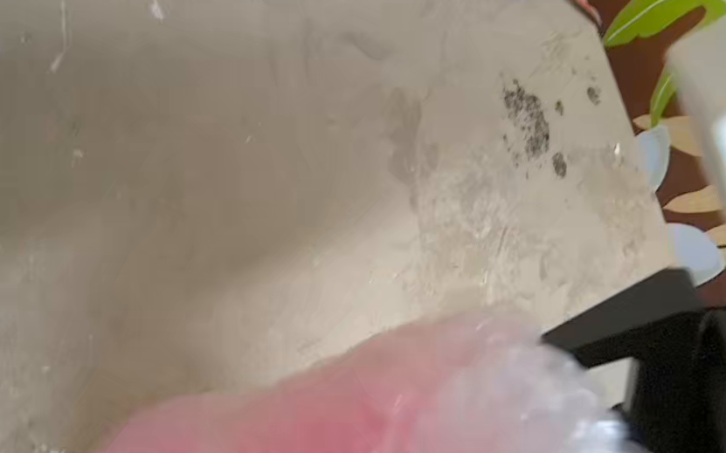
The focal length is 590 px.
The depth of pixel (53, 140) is 25 centimeters.
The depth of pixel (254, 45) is 32 centimeters.
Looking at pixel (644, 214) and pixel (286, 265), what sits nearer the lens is pixel (286, 265).
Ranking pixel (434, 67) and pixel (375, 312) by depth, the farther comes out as pixel (434, 67).
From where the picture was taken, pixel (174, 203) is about 27 centimeters away.
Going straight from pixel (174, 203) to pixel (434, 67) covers 21 centimeters.
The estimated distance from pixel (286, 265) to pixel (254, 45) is 11 centimeters.
